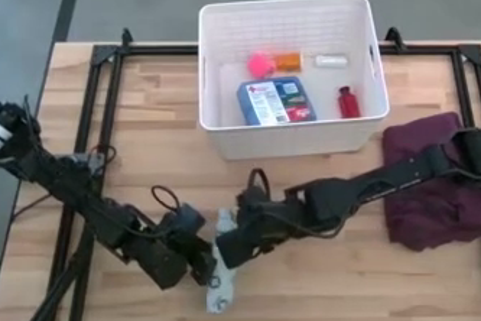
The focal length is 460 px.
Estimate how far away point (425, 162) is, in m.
0.679
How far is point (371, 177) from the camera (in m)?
0.708
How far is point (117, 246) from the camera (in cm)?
77.9
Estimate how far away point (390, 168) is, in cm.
69.9
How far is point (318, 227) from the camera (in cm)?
71.8
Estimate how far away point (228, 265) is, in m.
0.776
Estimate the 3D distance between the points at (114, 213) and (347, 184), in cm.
38.6
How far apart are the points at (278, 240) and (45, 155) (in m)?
0.394
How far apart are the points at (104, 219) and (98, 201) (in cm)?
3.2
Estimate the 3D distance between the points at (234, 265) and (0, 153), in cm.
40.6
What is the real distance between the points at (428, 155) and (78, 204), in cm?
54.4
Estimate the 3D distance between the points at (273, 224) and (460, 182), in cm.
29.0
